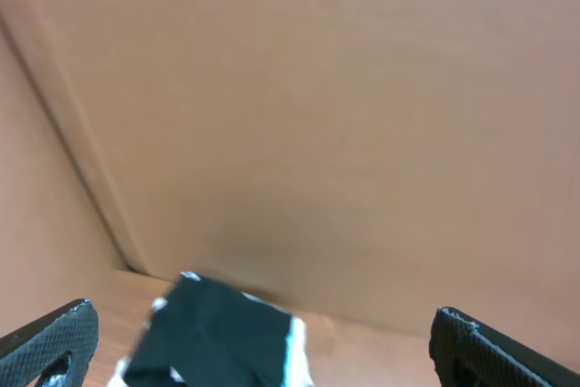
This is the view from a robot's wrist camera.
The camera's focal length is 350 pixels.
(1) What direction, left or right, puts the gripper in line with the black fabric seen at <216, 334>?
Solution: left
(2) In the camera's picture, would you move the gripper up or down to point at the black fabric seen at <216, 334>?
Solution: down
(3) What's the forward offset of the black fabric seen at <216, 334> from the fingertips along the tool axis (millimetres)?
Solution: 275
